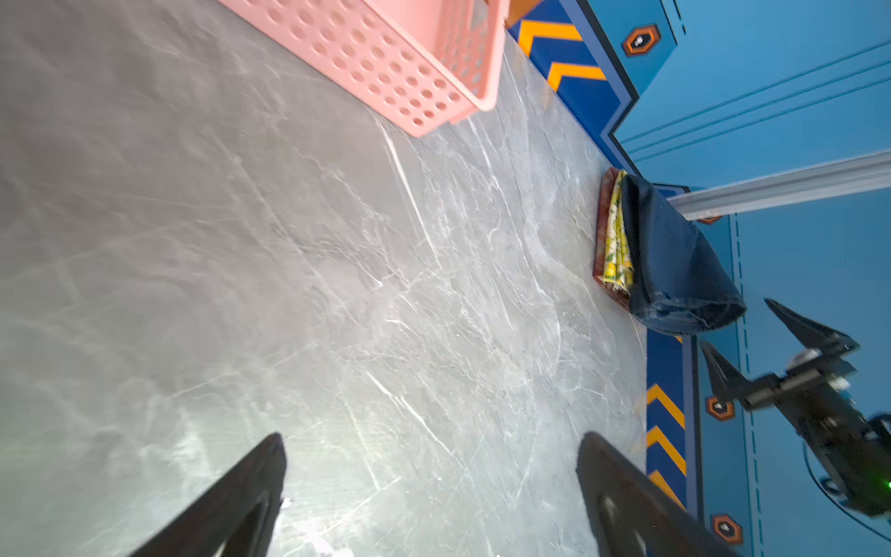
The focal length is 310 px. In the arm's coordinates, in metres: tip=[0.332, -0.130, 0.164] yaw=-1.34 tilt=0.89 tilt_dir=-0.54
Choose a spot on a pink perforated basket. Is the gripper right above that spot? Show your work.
Pink perforated basket: at (367, 72)
Spot straight below the gripper: (282, 380)
Offset right in the picture ~ 0.034 m
Offset up in the picture ~ 0.203 m
Picture right, in the arm's axes = (cos(yaw), sin(yaw)) = (cos(-1.34), sin(-1.34)) = (0.229, -0.973)
Picture up, in the arm's axes = (-sin(yaw), cos(yaw)) = (0.973, 0.229)
Move = offset right * picture right + offset up * picture up = 0.034 * (0.229, -0.973) + 0.203 * (0.973, 0.229) = (0.205, 0.013) m
Goal = tip + move = (0.332, -0.130) + (0.205, 0.013) = (0.537, -0.117) m
Distance to move = sqrt(0.205**2 + 0.013**2) = 0.205 m
Lined up (within 0.02 m)? 0.205 >= 0.02, so no
